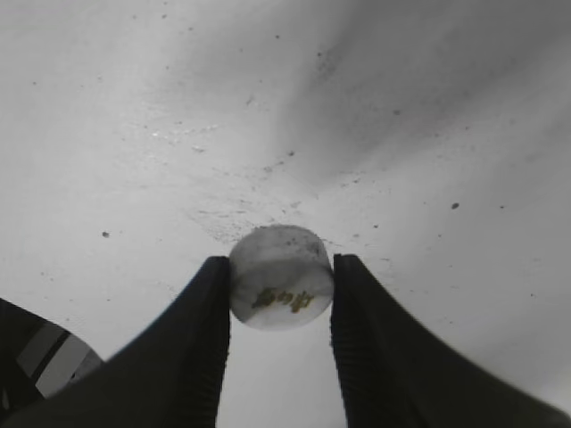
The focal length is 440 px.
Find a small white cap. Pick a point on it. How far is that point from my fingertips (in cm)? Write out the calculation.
Where the fingertips would meet: pixel (283, 289), depth: about 12.1 cm
Small white cap: pixel (280, 275), depth: about 10.9 cm
Forward = object depth - fingertip depth = 10.9 - 12.1 = -1.2 cm
Right of the fingertips: about -0.1 cm
Down from the fingertips: about -0.6 cm
Distance = sqrt(forward^2 + right^2 + down^2) = sqrt((-1.2)^2 + (-0.1)^2 + (-0.6)^2) = 1.3 cm
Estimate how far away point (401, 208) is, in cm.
16.8
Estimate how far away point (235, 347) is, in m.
0.22
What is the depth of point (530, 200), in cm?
16.2
